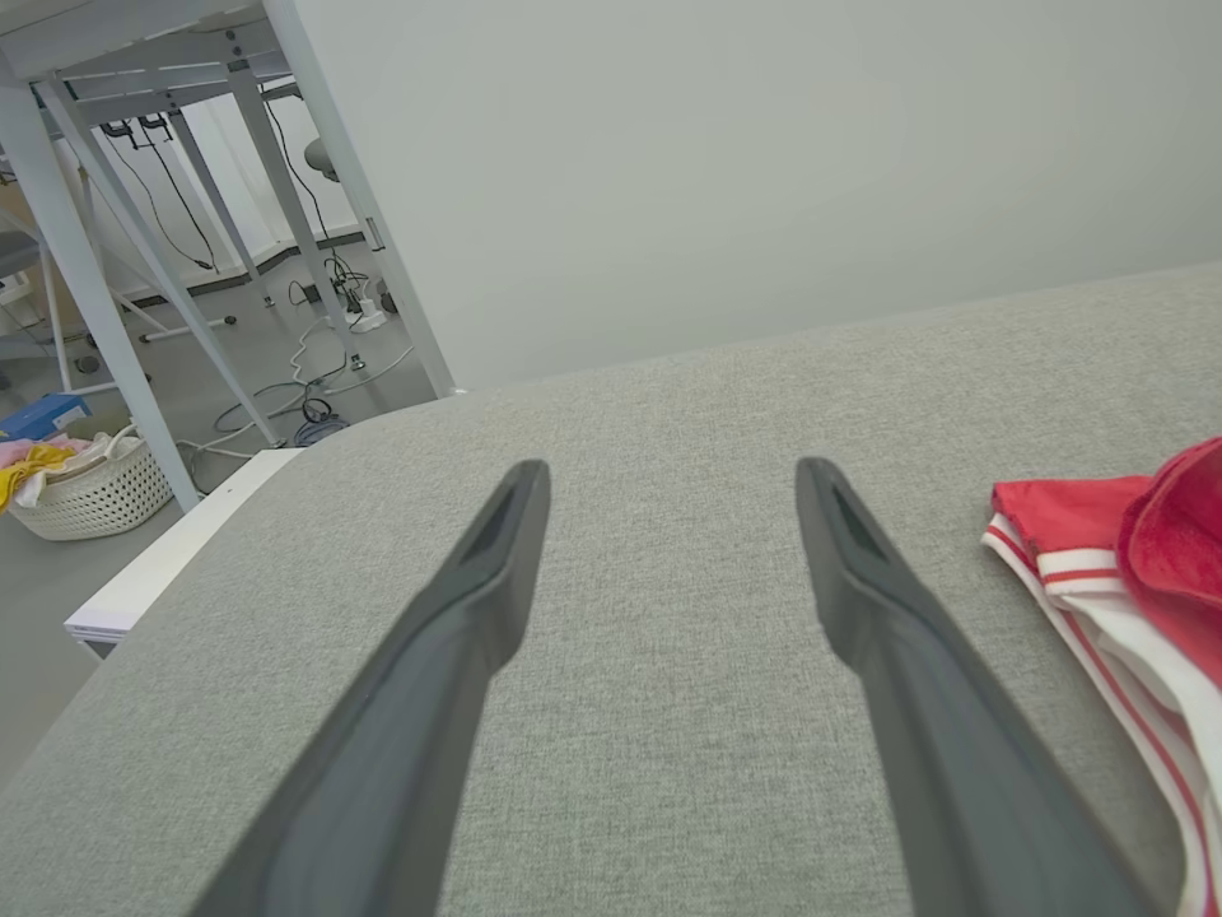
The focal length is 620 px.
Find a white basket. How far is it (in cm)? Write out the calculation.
Location: (94, 504)
Edge pixels: (75, 474), (114, 533)
Size in pixels = sqrt((114 - 75)^2 + (533 - 474)^2) = 71 px
Physical size: about 12.6 cm
Distance from the camera = focal length * physical size / size in pixels = 620 * 12.6 / 71 = 110.0 cm
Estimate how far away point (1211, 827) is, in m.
0.14
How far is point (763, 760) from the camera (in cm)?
19.4
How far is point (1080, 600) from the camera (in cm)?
19.2
